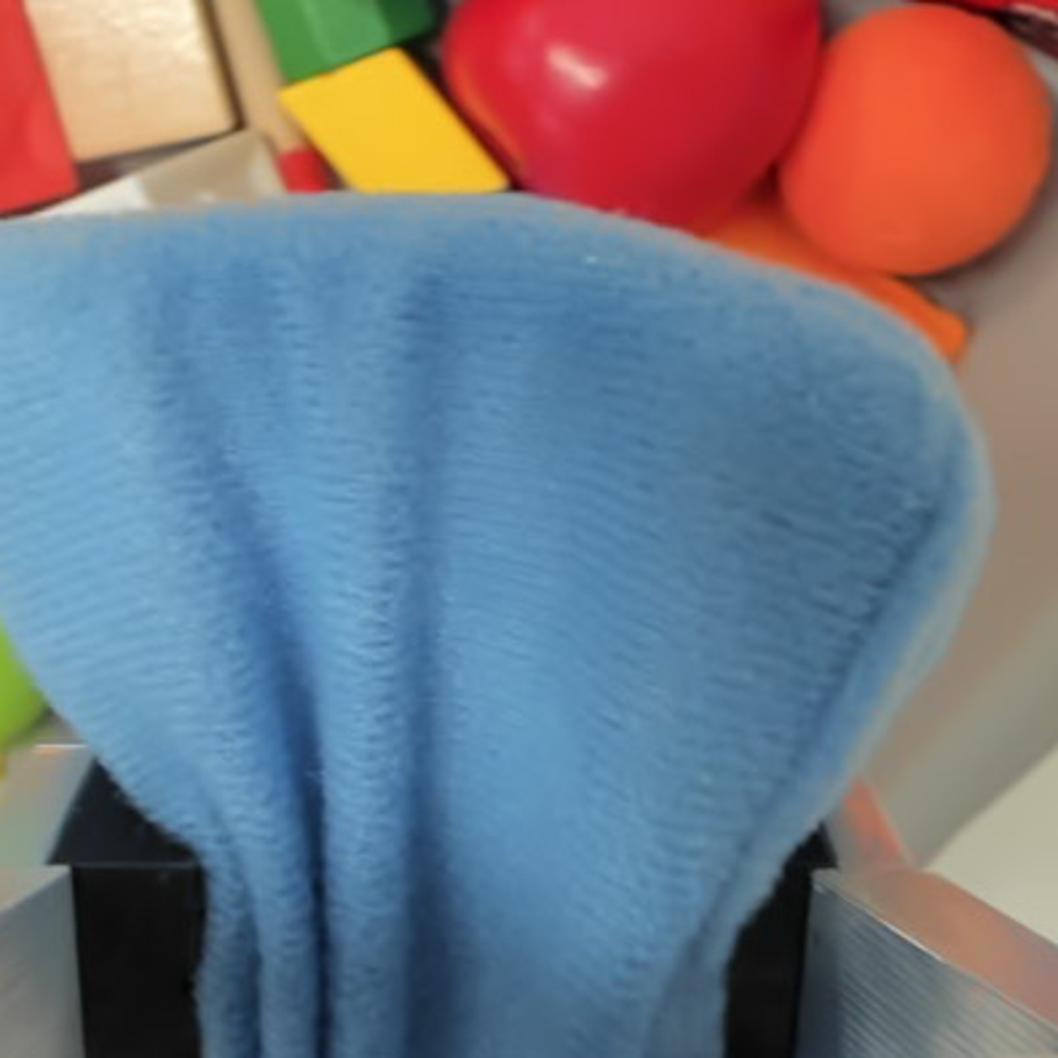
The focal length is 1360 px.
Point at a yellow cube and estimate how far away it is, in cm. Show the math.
Location: (381, 121)
Endpoints: (345, 178), (443, 100)
Apparent size = √((443 - 345)² + (178 - 100)²) = 125 px
Physical size ≈ 2.9 cm
Distance = focal length · physical size / apparent size = 1360 · 2.9 / 125 = 31.6 cm
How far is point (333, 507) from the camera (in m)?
0.08
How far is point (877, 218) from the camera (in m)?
0.30
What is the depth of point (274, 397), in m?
0.08
